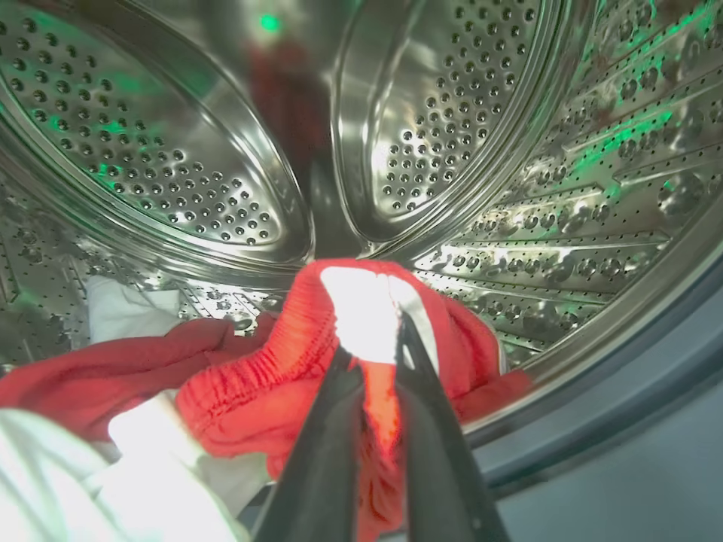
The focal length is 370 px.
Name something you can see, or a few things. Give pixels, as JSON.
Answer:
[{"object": "clothes", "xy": [251, 384]}]

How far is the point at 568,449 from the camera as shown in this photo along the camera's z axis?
12.9cm

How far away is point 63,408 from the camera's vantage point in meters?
0.141

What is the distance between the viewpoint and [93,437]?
5.55 inches

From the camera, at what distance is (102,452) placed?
0.134 m

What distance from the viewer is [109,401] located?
150 millimetres
